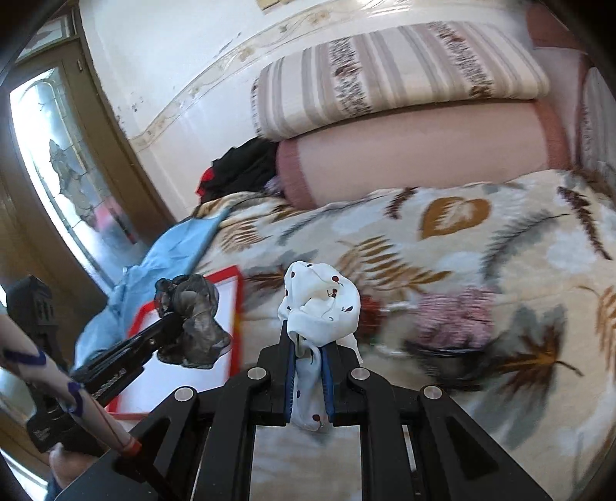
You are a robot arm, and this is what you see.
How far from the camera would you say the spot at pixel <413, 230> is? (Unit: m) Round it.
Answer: Around 0.34 m.
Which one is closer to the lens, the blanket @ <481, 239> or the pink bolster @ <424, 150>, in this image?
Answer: The blanket.
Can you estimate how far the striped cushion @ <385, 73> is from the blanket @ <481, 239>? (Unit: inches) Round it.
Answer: Around 15 in.
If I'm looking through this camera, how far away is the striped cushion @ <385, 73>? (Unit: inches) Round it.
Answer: Around 13 in.
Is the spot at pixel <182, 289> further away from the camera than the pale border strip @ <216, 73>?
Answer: No.
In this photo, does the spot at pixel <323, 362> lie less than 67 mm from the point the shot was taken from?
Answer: No.
